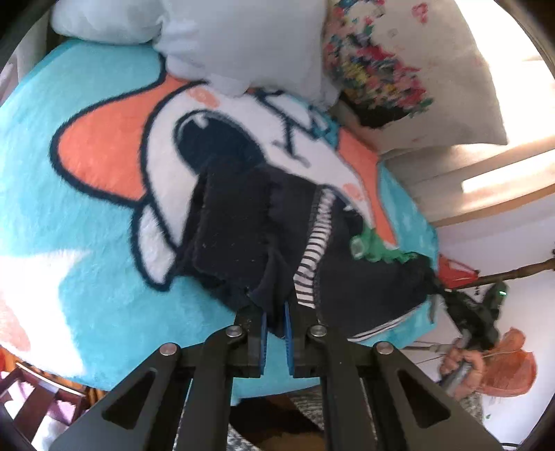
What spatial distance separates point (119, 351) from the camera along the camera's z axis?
99mm

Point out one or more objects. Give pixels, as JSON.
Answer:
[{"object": "navy pants", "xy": [242, 239]}]

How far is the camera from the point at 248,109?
215 mm

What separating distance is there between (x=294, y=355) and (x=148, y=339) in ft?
0.362

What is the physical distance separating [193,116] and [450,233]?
3.295ft

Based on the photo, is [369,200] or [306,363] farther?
[369,200]

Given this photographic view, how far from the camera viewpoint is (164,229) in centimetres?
13.9

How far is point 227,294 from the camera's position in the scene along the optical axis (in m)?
0.154

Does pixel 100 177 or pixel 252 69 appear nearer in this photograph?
pixel 100 177

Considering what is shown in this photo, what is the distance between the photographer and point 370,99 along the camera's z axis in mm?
233

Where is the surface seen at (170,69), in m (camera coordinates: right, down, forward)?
(-0.111, -0.172, 0.155)

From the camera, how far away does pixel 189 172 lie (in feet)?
0.524

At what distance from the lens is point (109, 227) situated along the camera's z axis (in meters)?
0.113

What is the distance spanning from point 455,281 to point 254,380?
102.7 cm

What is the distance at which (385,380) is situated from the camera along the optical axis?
5.0 cm

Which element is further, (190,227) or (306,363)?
(190,227)

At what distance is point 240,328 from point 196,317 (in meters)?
0.080

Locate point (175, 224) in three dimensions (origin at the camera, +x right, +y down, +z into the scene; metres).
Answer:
(-0.074, -0.006, 0.145)
